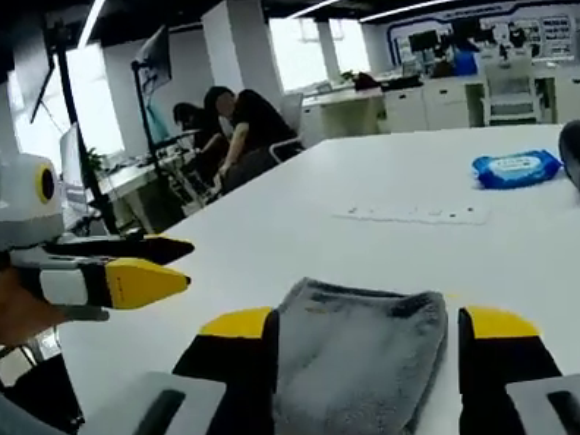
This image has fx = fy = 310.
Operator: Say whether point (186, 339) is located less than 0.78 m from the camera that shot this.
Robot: Yes
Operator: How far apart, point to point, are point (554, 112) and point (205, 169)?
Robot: 3.14 m
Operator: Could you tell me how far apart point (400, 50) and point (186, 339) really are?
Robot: 6.85 m
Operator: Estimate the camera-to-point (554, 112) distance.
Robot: 1.76 m
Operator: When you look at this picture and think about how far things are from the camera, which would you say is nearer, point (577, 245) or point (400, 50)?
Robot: Point (577, 245)
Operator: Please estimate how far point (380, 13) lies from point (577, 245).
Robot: 6.99 m
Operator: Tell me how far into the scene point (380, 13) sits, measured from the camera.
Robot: 5.46 m
